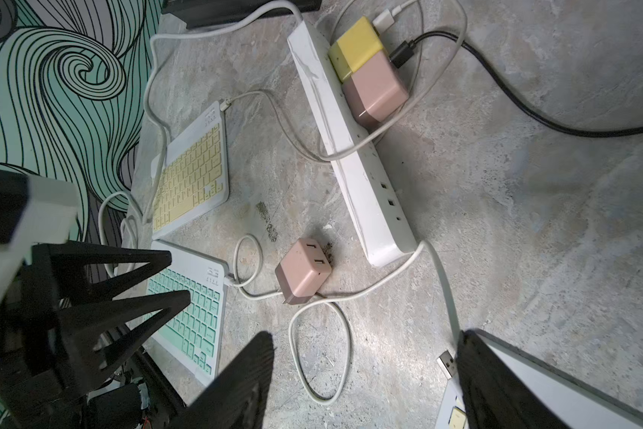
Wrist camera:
Prompt: Must the end effector translate rightward to align with the loose pink adapter at [302, 269]?
[A] Yes
[B] No
Response: B

Prompt: Must the end effector translate rightward to align with the plugged pink adapter at [377, 89]?
[A] Yes
[B] No
Response: A

Prompt: Before grasping the yellow adapter at [355, 48], what lateral and vertical alignment move is needed?
[A] 0.6 cm left; 9.9 cm up
[B] 0.6 cm left; 9.9 cm down
Response: A

Prompt: Estimate how much forward motion is left before the fingertips draw even with the power strip at [370, 200].
[A] 9.8 cm
[B] 4.9 cm
[C] 40.0 cm
[D] 19.9 cm
Response: A

Prompt: Vertically, in the gripper's view, how far is the plugged pink adapter at [377, 89] from the jaws' center line?
[A] 7.0 cm down
[B] 7.0 cm up
Response: B

Prompt: Give me the in-plane correction for aiming the gripper at the power strip at [370, 200].
Response: 0.6 cm right; 0.7 cm up

Prompt: Report the distance the plugged pink adapter at [377, 89] lies ahead of the fingertips along the gripper's heading.
[A] 5.2 cm
[B] 3.0 cm
[C] 15.9 cm
[D] 9.1 cm
Response: C

